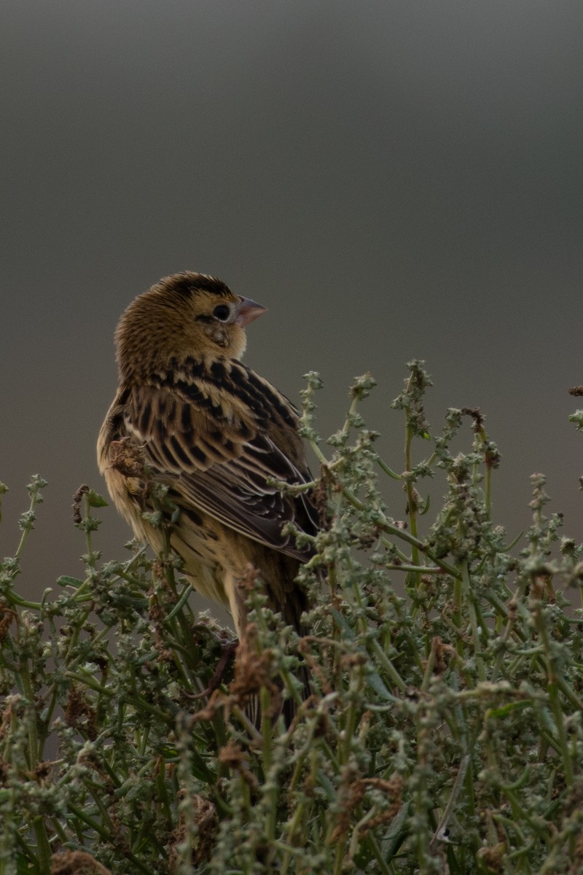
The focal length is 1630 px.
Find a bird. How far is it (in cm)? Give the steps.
Location: (207, 447)
Edge pixels: (157, 284), (296, 631)
Apparent size = √((296 - 157)² + (631 - 284)²) = 374 px
Actual size ≈ 10.5 cm
Depth = focal length · actual size / apparent size = 1630 · 10.5 / 374 = 45.8 cm
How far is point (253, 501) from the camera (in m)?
0.434
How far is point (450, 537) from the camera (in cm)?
32.1
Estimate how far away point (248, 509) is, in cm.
43.1
